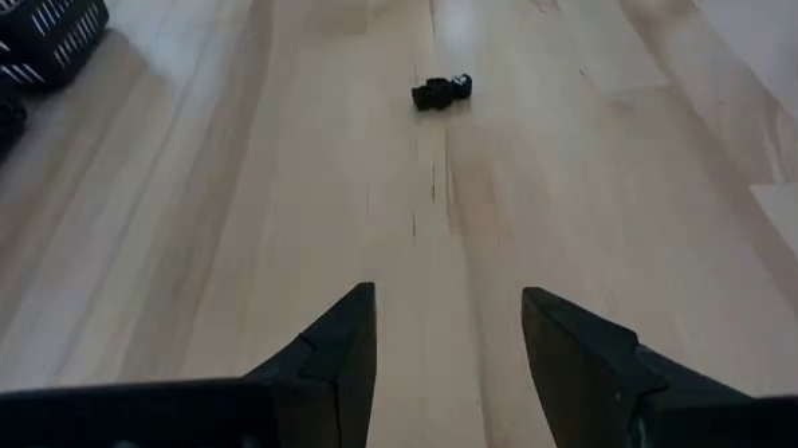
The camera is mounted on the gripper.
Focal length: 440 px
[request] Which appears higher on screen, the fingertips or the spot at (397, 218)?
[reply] The spot at (397, 218)
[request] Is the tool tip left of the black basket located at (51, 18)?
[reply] No
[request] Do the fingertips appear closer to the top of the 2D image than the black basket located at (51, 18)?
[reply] No
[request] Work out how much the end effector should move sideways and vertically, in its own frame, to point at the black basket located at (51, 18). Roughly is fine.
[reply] Left by 0.25 metres, up by 0.09 metres
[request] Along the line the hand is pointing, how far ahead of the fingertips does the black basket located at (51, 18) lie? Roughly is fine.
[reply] 0.20 metres
